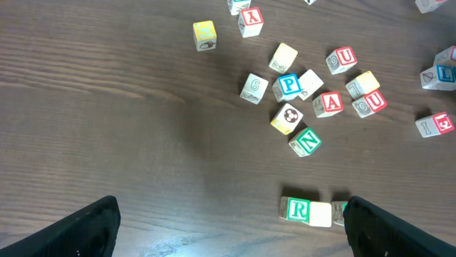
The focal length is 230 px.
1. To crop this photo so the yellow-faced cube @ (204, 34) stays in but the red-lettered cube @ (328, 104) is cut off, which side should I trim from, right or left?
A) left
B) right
B)
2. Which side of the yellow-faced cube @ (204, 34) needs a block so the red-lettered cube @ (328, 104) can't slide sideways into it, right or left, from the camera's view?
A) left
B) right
B)
